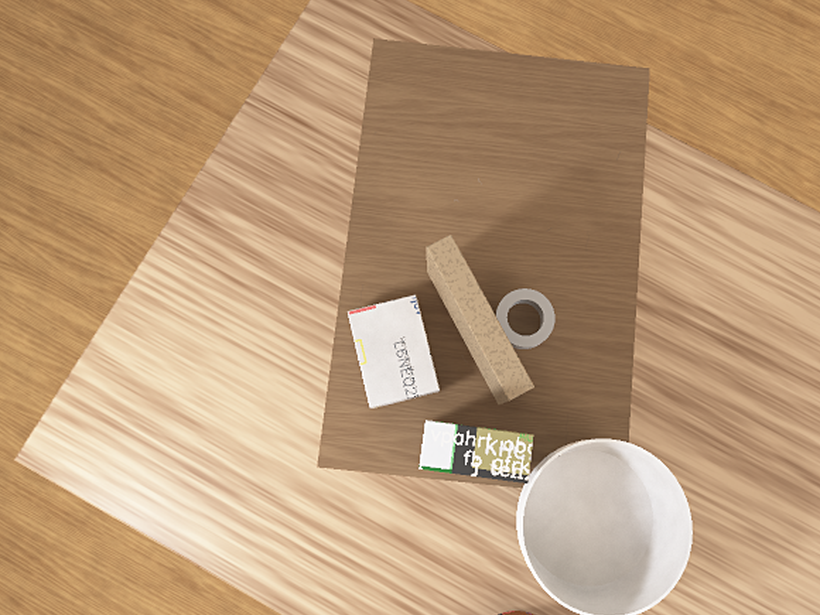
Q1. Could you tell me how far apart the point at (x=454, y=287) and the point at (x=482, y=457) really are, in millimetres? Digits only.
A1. 133

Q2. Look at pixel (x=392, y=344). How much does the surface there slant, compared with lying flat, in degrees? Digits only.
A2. 0

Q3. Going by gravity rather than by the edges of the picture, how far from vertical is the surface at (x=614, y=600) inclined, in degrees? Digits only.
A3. 6

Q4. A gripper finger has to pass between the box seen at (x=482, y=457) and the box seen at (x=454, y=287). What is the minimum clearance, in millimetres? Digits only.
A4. 23

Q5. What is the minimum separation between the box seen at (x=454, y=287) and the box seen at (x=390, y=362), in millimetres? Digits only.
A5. 20

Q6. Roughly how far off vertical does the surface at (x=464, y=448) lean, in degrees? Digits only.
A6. 90

